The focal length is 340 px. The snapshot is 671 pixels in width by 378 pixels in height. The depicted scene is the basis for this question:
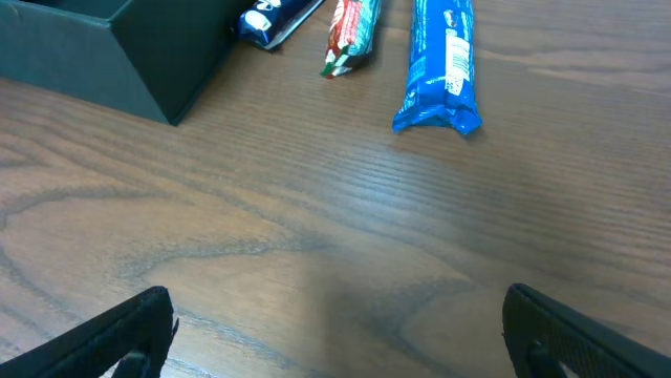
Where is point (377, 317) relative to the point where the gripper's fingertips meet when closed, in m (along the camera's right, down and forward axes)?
(0.024, 0.032, 0.080)

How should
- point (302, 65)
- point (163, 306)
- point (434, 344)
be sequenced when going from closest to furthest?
1. point (163, 306)
2. point (434, 344)
3. point (302, 65)

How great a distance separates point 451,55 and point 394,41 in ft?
0.261

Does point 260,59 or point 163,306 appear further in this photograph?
point 260,59

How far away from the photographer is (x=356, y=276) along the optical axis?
0.185 m

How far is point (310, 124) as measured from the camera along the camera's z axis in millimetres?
237

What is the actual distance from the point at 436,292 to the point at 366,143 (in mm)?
103

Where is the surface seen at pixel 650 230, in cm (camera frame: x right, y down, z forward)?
(18.7, 2.5, 19.8)

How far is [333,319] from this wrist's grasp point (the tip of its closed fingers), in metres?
0.086

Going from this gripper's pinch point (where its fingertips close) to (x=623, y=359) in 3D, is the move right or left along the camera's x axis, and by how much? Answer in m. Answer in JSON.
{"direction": "right", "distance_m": 0.050}

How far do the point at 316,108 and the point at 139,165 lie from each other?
0.405 feet

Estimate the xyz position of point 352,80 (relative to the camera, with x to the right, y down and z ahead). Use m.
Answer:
(0.015, -0.081, 0.257)

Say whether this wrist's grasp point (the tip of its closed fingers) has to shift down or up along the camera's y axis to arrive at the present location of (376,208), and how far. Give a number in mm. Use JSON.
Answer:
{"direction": "up", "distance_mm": 22}

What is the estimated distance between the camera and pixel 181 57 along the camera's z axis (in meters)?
0.218

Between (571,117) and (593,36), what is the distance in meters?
0.102

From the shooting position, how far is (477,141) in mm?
230

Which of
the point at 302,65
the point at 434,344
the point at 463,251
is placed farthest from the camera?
the point at 302,65

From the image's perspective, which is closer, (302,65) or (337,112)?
(337,112)

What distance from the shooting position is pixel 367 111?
0.242 m

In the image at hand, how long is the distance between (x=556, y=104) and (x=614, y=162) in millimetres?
55

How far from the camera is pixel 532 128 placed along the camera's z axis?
0.235 m

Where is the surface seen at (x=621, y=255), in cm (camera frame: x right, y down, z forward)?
(16.4, 3.9, 19.1)

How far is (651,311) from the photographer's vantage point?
17.6 cm

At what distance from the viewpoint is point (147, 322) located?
0.083 metres

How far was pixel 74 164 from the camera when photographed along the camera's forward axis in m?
0.220

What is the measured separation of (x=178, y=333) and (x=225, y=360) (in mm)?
29

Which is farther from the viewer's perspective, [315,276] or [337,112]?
[337,112]
